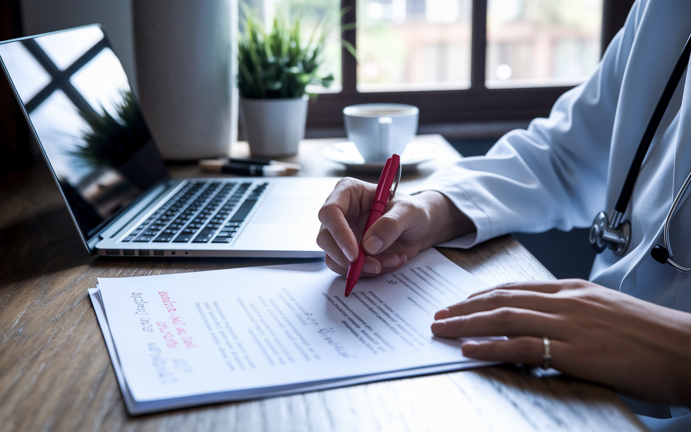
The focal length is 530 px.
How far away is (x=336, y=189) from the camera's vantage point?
623mm

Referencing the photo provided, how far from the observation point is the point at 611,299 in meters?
0.43

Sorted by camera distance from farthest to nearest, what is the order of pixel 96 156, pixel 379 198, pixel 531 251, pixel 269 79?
pixel 531 251
pixel 269 79
pixel 96 156
pixel 379 198

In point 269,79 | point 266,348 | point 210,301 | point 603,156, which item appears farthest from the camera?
point 269,79

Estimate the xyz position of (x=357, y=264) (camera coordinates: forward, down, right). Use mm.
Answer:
(539, 49, 12)

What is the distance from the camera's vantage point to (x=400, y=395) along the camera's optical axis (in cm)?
37

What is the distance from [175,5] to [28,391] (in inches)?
32.7

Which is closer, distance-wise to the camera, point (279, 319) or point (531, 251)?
point (279, 319)

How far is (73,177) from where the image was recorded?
26.2 inches

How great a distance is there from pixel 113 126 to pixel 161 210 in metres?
0.18

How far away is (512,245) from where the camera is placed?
669 mm

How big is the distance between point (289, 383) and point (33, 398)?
0.59 ft

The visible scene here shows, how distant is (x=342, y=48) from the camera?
1584mm

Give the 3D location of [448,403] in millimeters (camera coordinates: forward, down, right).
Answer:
(360, 127, 70)

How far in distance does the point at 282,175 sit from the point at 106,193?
343mm

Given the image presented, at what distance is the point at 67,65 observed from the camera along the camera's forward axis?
2.51 feet

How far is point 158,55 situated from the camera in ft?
3.41

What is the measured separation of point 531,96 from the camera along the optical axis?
166 cm

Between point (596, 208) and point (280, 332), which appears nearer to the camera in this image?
point (280, 332)

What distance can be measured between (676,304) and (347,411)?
47 centimetres

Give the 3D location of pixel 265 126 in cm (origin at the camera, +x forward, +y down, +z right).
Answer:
(111, -19, -17)

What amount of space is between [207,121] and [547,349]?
0.88m

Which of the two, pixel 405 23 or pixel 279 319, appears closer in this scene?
pixel 279 319
